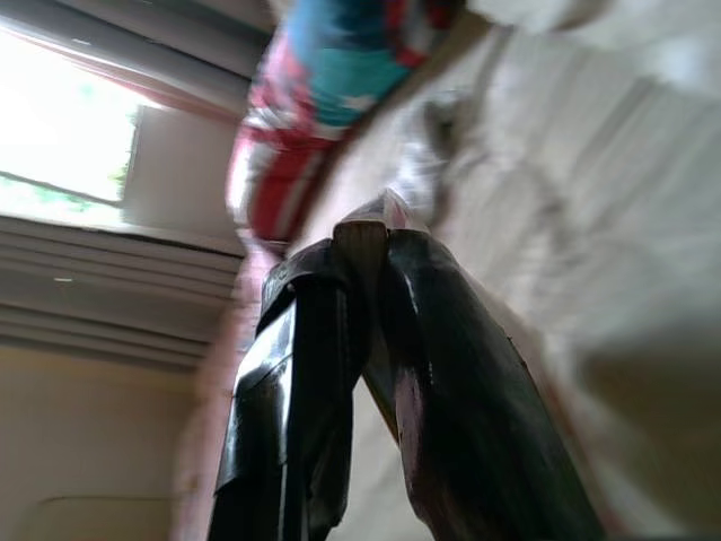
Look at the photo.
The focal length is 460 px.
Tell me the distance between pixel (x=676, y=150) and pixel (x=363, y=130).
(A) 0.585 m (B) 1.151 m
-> A
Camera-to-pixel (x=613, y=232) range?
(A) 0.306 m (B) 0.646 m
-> A
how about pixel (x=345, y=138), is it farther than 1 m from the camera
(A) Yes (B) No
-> B
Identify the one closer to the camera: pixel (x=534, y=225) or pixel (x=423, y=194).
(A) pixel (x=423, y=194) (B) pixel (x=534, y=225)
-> B
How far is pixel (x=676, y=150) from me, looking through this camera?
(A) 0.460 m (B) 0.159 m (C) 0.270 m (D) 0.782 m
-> C
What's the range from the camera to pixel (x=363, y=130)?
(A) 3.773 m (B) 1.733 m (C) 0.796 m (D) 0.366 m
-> C
